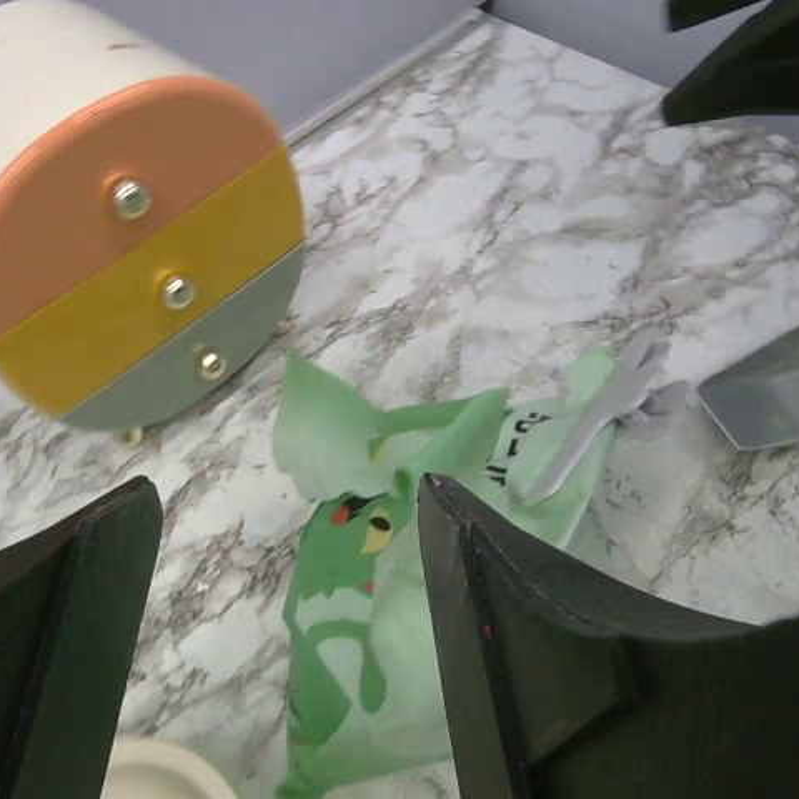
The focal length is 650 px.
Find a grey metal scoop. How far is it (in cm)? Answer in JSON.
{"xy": [781, 398], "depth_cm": 45.9}
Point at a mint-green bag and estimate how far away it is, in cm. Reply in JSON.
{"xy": [340, 453], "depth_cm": 34.6}
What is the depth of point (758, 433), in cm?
43.0
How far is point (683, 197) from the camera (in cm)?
57.0
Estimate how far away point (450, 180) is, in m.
0.623
